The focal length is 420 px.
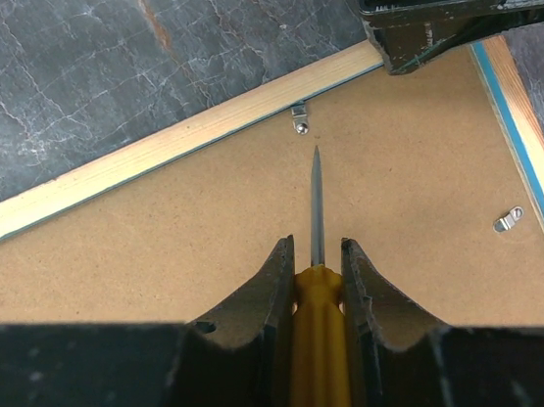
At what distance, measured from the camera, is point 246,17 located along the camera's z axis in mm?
235

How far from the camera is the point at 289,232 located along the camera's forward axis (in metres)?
0.233

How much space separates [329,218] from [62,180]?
0.441ft

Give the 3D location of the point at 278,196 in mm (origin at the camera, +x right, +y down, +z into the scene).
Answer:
(5, -4, 233)

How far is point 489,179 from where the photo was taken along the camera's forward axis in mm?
240

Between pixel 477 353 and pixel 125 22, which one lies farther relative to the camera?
pixel 125 22

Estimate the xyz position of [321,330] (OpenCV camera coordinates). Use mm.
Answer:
(13, 32, 105)

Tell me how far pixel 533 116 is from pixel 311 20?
141mm

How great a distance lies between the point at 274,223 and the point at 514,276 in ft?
0.496

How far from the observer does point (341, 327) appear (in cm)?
10.7

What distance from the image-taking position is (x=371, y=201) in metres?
0.234

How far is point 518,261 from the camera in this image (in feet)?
0.800

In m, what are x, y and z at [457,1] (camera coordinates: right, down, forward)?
(0.064, -0.070, 0.137)

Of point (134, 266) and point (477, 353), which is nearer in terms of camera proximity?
point (477, 353)

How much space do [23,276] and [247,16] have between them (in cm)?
17.6

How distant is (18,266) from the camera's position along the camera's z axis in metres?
0.223

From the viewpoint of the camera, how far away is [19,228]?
215mm

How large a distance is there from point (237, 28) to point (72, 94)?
92mm

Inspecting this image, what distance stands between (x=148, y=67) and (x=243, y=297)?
0.176 m

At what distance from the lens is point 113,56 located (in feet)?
0.754
